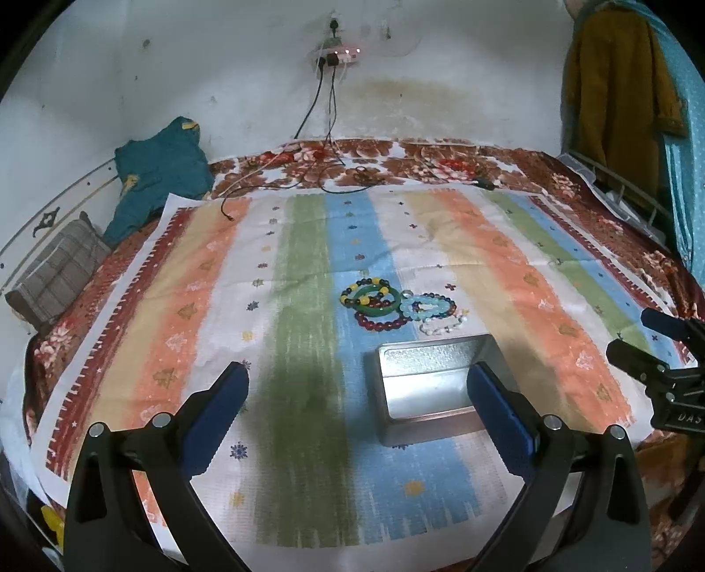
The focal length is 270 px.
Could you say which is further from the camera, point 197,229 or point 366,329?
point 197,229

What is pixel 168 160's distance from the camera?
0.741 metres

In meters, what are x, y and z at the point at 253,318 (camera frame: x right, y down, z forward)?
(-0.160, 0.043, 0.393)

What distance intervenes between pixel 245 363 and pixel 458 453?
28.4 centimetres

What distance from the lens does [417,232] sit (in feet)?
1.916

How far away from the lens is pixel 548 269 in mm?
489

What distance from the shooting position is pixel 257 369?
324 mm

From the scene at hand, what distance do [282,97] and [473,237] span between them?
2.879 ft

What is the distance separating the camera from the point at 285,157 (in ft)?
3.028

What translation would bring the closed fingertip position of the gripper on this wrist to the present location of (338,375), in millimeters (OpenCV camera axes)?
(-24, 70, 194)

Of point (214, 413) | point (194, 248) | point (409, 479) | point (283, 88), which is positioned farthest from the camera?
point (283, 88)

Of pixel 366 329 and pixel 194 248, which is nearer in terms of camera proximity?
pixel 366 329

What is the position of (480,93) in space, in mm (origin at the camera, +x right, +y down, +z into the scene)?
(534, -853, 850)

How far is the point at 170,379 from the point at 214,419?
0.320 metres

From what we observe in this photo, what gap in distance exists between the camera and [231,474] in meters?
0.217

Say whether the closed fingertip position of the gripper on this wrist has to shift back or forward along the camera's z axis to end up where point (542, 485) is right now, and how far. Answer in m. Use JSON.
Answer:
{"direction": "back", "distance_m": 0.087}

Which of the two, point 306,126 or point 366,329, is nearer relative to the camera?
point 366,329

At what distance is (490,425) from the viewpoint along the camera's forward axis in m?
0.084

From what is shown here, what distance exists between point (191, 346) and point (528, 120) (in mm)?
1512

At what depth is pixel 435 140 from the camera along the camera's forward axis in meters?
0.994

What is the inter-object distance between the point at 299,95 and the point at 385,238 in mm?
753

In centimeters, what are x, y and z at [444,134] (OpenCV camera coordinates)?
(37.5, -67.4, 98.6)

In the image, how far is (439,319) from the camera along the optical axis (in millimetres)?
395

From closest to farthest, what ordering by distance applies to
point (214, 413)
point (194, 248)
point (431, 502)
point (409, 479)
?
point (214, 413) → point (431, 502) → point (409, 479) → point (194, 248)

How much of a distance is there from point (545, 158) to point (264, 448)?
1437 millimetres

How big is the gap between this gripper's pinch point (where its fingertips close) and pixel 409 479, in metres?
0.186

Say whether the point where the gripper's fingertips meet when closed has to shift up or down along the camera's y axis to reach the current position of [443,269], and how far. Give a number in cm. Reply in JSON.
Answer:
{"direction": "up", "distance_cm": 7.3}
